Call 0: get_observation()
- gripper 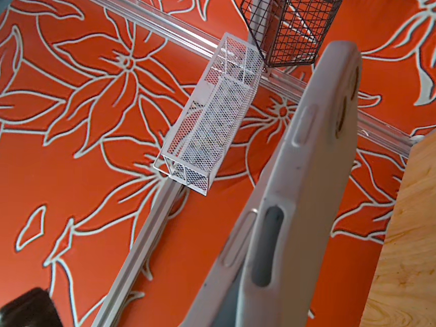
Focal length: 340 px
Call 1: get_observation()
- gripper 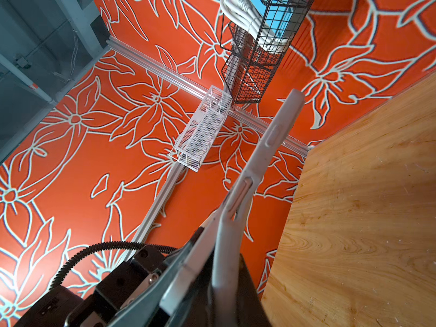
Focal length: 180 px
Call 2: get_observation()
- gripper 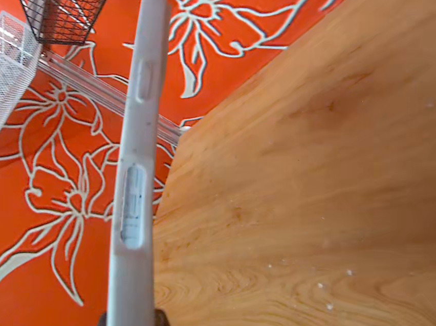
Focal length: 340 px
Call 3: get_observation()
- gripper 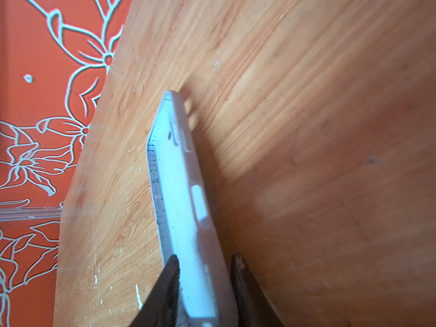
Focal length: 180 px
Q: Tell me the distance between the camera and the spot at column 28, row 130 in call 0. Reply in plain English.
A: Depth: 29.3 inches.
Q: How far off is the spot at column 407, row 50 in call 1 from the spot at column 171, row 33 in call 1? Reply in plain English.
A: approx 24.5 inches
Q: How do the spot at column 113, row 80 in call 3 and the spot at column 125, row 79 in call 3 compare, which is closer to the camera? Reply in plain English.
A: It's the spot at column 125, row 79 in call 3.
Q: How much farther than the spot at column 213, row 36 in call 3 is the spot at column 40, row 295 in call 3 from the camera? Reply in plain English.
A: Just about 19.6 inches.
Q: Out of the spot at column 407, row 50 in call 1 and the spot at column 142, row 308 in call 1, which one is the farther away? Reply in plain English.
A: The spot at column 407, row 50 in call 1 is the more distant one.
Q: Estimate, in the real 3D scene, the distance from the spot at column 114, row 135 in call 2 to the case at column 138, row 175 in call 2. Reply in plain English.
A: Looks like 27.9 inches.
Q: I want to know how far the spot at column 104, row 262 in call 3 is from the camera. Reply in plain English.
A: 10.7 inches, roughly.
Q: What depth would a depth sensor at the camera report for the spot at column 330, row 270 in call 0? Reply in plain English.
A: Looks like 26.3 inches.
